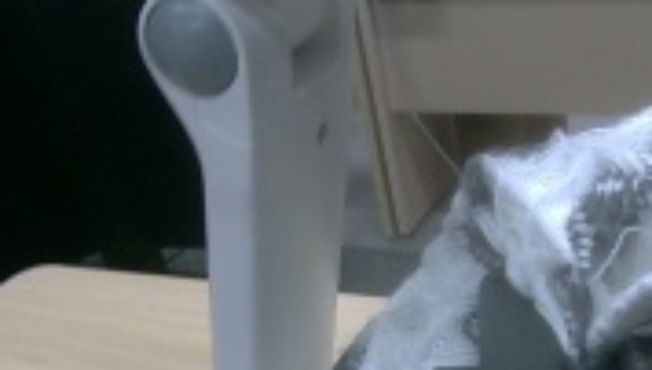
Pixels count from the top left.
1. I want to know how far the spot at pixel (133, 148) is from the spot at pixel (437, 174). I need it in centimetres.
My estimate is 80.2 cm.
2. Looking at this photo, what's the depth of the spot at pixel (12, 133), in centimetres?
It's roughly 135.3 cm from the lens.
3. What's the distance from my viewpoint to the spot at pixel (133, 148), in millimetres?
It's about 1516 mm away.
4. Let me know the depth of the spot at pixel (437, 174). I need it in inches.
Estimated at 79.9 in.
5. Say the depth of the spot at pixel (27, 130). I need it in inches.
About 54.0 in from the camera.
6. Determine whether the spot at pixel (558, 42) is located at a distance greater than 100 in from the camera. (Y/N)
N
